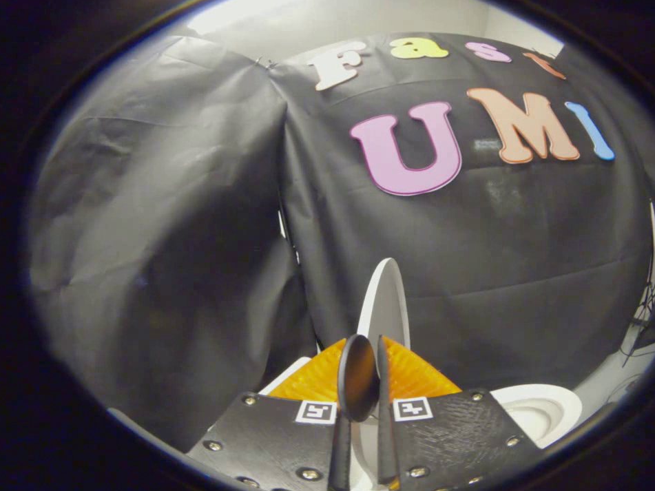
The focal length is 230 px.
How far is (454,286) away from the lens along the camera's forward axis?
1.734 ft

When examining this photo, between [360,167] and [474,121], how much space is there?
0.403 metres

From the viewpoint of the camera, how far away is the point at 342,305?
25.18 inches

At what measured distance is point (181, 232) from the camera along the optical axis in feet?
1.188

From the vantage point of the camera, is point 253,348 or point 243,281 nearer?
point 253,348

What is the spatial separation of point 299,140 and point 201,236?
52.6cm

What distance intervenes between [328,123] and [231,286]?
0.678m

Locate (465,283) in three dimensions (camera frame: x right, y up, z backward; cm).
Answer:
(36.7, -11.6, -51.5)

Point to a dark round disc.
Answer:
(358, 377)

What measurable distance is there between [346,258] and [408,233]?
0.201 metres

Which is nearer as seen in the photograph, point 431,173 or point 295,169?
point 431,173

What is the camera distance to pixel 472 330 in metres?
0.501

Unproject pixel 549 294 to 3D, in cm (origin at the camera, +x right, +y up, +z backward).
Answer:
(61.3, -15.3, -38.4)

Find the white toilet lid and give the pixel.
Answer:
[386,301]

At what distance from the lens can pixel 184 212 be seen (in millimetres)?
377

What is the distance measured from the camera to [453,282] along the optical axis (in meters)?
0.531

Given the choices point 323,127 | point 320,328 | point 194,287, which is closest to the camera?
point 194,287

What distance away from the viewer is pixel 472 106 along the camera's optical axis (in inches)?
18.03

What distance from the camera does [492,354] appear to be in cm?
46.4
